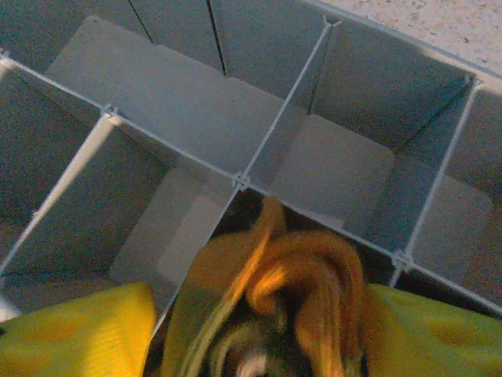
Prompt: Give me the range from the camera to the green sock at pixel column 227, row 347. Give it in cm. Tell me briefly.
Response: I'd say 7.4 cm.

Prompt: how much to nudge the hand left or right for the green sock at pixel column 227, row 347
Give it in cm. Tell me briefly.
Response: Roughly 0.7 cm to the left for the green sock at pixel column 227, row 347.

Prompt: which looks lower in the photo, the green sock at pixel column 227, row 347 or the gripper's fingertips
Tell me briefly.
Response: In the photo, the green sock at pixel column 227, row 347 appears lower than the gripper's fingertips.

